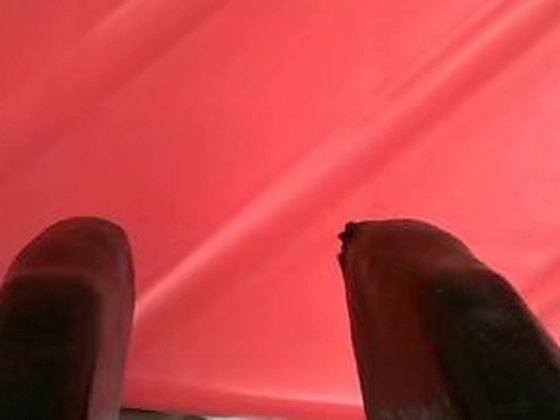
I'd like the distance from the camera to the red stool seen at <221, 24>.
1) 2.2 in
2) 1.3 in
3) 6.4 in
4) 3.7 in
3) 6.4 in
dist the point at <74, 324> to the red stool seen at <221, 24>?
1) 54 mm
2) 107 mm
2) 107 mm
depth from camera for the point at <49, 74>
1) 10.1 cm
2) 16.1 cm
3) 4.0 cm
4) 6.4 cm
2) 16.1 cm
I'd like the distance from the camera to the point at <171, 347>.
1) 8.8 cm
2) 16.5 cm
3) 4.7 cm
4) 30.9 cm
2) 16.5 cm
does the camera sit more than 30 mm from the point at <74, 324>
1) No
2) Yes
2) Yes
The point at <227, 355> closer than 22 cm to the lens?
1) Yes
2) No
1) Yes
